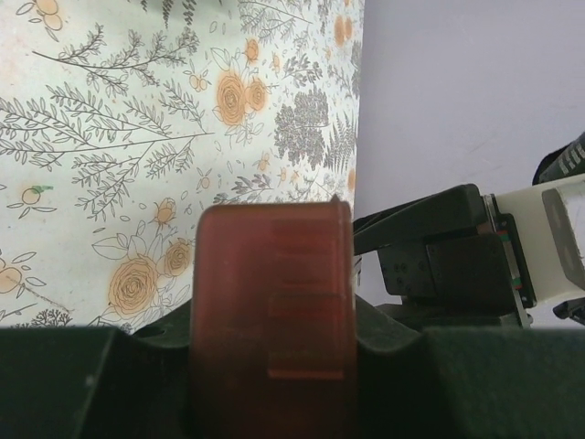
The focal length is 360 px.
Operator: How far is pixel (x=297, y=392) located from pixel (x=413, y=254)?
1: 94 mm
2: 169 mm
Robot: 2: 169 mm
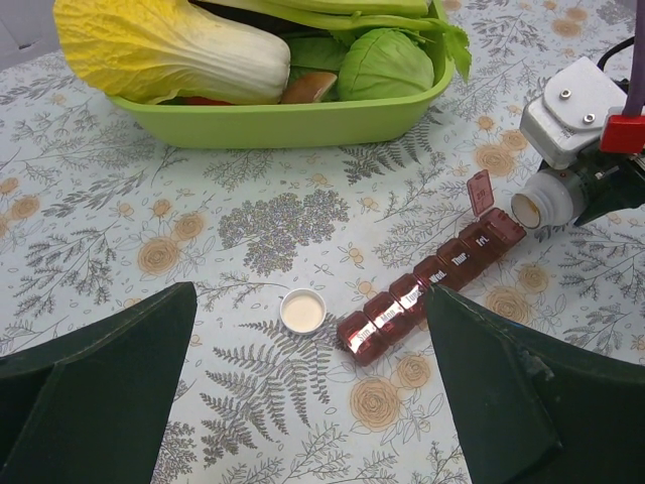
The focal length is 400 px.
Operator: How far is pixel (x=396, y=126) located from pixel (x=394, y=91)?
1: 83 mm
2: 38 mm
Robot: 2: 38 mm
